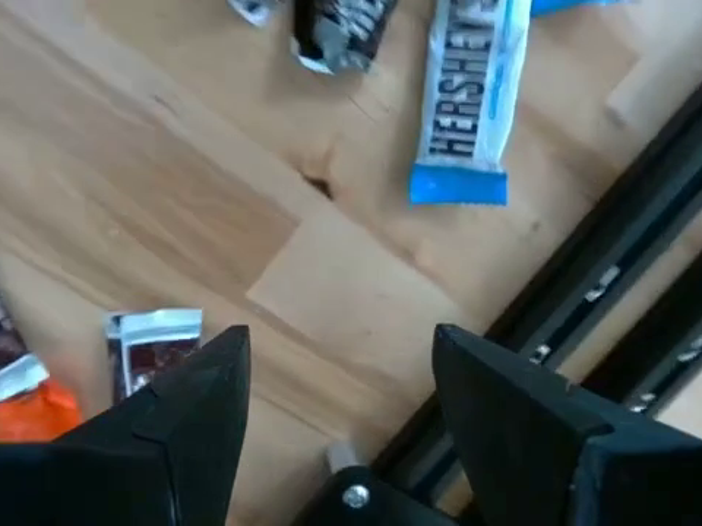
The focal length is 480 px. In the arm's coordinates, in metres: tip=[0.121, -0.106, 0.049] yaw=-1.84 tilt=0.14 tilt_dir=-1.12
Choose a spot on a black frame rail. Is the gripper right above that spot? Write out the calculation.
Black frame rail: at (647, 263)
Spot straight below the gripper: (314, 267)
Gap right in the picture ≈ 0.120 m
Gap up in the picture ≈ 0.002 m
Picture right, in the arm's axes = (cos(yaw), sin(yaw)) = (cos(-1.84), sin(-1.84)) = (-0.266, -0.964)
Picture up, in the arm's axes = (-sin(yaw), cos(yaw)) = (0.964, -0.266)
Move = gap right × picture right + gap up × picture up = 0.120 × (-0.266, -0.964) + 0.002 × (0.964, -0.266) = (-0.030, -0.116) m
Goal = tip + move = (0.121, -0.106) + (-0.030, -0.116) = (0.091, -0.222) m
Length of the move = √((-0.030)² + (-0.116)²) = 0.120 m
Lined up (within 0.02 m)? 0.120 ≥ 0.02, so no
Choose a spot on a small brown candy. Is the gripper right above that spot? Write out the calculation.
Small brown candy: at (154, 351)
Spot straight below the gripper: (314, 267)
Gap right in the picture ≈ -0.057 m
Gap up in the picture ≈ -0.025 m
Picture right, in the arm's axes = (cos(yaw), sin(yaw)) = (cos(-1.84), sin(-1.84)) = (-0.266, -0.964)
Picture up, in the arm's axes = (-sin(yaw), cos(yaw)) = (0.964, -0.266)
Move = gap right × picture right + gap up × picture up = -0.057 × (-0.266, -0.964) + (-0.025) × (0.964, -0.266) = (-0.009, 0.062) m
Goal = tip + move = (0.121, -0.106) + (-0.009, 0.062) = (0.112, -0.044) m
Length of the move = √((-0.009)² + 0.062²) = 0.063 m
Lined up (within 0.02 m)? 0.063 ≥ 0.02, so no
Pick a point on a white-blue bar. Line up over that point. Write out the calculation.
White-blue bar: at (464, 107)
Spot straight below the gripper: (314, 267)
Gap right in the picture ≈ 0.047 m
Gap up in the picture ≈ 0.055 m
Picture right, in the arm's axes = (cos(yaw), sin(yaw)) = (cos(-1.84), sin(-1.84)) = (-0.266, -0.964)
Picture up, in the arm's axes = (-sin(yaw), cos(yaw)) = (0.964, -0.266)
Move = gap right × picture right + gap up × picture up = 0.047 × (-0.266, -0.964) + 0.055 × (0.964, -0.266) = (0.041, -0.060) m
Goal = tip + move = (0.121, -0.106) + (0.041, -0.060) = (0.162, -0.166) m
Length of the move = √(0.041² + (-0.060)²) = 0.073 m
Lined up before moving (within 0.02 m)? 0.073 ≥ 0.02, so no
